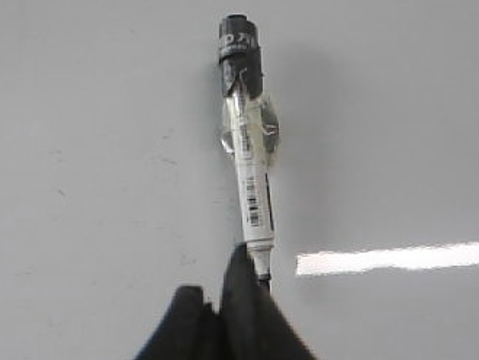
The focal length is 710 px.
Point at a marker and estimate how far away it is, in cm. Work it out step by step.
Pixel: (250, 122)
Edges: (227, 152), (276, 149)
Size in pixels = √((276 − 227)² + (152 − 149)²) = 49 px
Physical size ≈ 2.5 cm
Depth = focal length × physical size / size in pixels = 710 × 2.5 / 49 = 36.2 cm
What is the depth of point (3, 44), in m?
0.379
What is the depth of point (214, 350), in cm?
11.4
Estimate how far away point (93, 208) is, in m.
0.363
